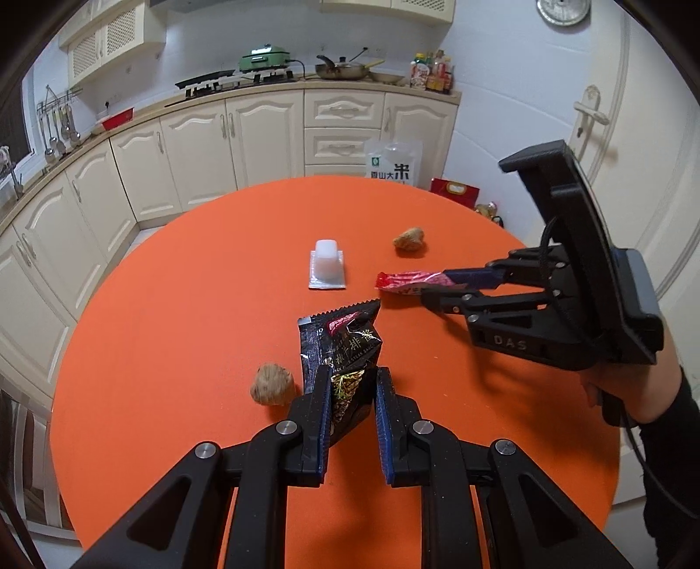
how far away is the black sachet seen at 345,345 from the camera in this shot around 124 mm
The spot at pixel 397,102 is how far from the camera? around 1128 mm
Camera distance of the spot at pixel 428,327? around 221 mm
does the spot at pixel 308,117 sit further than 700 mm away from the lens yes
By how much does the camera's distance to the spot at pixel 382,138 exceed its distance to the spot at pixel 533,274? around 1108 mm
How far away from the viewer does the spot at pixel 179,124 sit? around 1051 mm
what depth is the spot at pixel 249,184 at around 1400 mm
